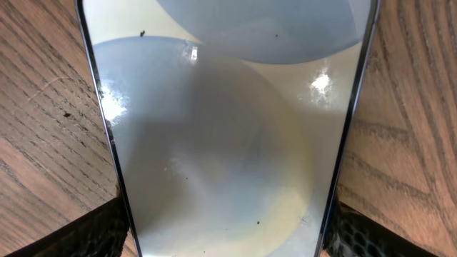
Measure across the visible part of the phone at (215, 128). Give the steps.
True span ~ 7.3 cm
Edge pixels: (106, 128), (348, 128)
Span in pixels = 348 - 106 = 242 px
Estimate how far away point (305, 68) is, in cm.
6.2
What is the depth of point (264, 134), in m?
0.07
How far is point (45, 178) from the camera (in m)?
0.09
